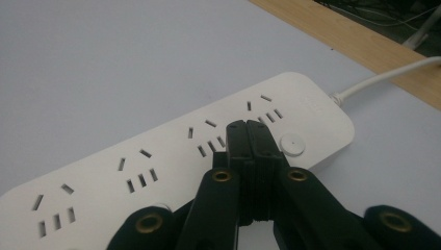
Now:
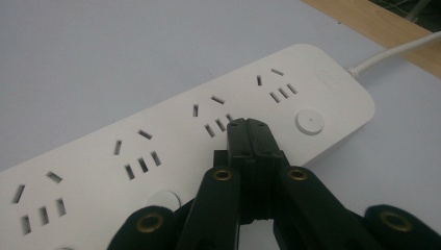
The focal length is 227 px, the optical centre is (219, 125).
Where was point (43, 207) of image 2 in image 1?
[56, 215]
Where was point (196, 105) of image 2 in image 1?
[191, 128]
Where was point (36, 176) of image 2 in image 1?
[53, 188]
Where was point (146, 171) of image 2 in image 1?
[144, 186]
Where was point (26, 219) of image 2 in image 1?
[42, 224]
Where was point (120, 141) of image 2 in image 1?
[124, 158]
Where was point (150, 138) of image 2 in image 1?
[149, 156]
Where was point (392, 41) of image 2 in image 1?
[384, 65]
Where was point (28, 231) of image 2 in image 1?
[44, 235]
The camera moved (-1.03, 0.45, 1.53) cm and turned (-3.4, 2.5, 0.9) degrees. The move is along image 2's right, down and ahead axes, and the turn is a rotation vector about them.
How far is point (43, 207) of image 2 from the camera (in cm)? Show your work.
In image 1: (56, 215)
Lens distortion: small
Without the rotation = (56, 215) rotated by (3.4, -2.5, -0.9) degrees = (46, 205)
Parallax in x = 46 − 43 = 3 px, too small to triangulate
Depth by eye ≈ 9.1 cm
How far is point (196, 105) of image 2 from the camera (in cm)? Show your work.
In image 1: (191, 128)
Lens distortion: small
Without the rotation = (191, 128) rotated by (3.4, -2.5, -0.9) degrees = (181, 115)
Parallax in x = 181 − 196 = -15 px
Pixels from centre = 181 − 219 = -38 px
Depth = (focal length × move right − pixels from centre × move ahead) / parallax = (227 × (-1.03) − (-38) × 1.53) / (-15) = (-233.81 − (-58.14)) / (-15) = -175.67 / (-15) = 11.7 cm
